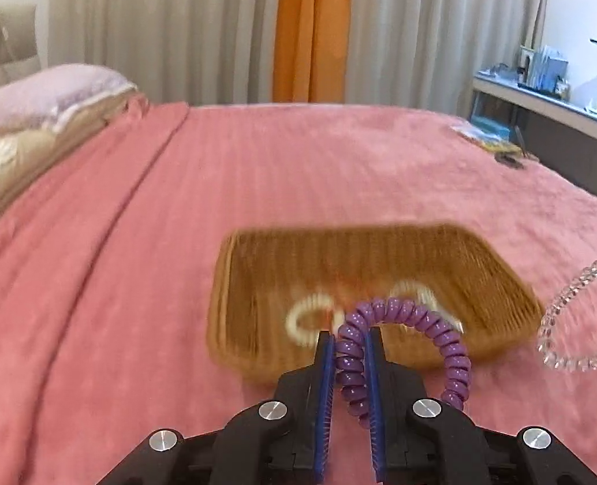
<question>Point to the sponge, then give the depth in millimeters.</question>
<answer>not in the image</answer>
<question>Find a pink bedspread. Give the pixel, then the depth in millimeters.</question>
<answer>x=120, y=275, 395 mm</answer>
<question>How far away does the blurred wicker basket located at x=258, y=275 sit from the point where this was shot? No need to be exact.</question>
<answer>around 377 mm</answer>
